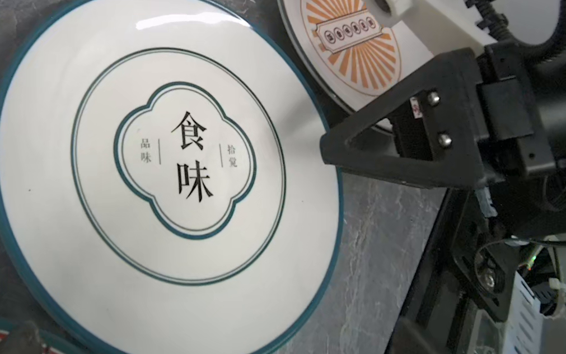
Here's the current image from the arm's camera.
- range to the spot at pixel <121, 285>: 6.8 in
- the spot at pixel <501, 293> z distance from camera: 13.7 in
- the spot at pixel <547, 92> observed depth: 8.7 in
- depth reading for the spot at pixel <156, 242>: 7.5 in
